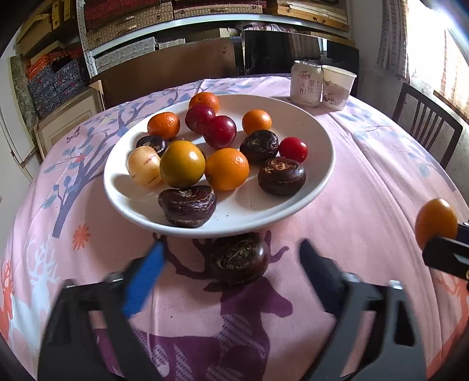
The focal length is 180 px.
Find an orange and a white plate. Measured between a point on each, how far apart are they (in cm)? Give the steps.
Orange: at (227, 168), depth ≈ 14.3 cm
White plate: at (245, 209), depth ≈ 14.6 cm
Difference across the image ≈ 3.6 cm
Depth difference = 14.6 - 14.3 = 0.3 cm
Distance = √(difference across the image² + depth difference²) = √(3.6² + 0.3²) = 3.6 cm
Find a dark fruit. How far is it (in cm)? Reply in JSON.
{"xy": [186, 208], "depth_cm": 11.8}
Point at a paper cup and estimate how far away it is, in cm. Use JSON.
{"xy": [337, 85], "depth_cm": 25.4}
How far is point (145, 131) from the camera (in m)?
0.227
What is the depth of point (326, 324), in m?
0.087
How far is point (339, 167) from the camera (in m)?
0.186
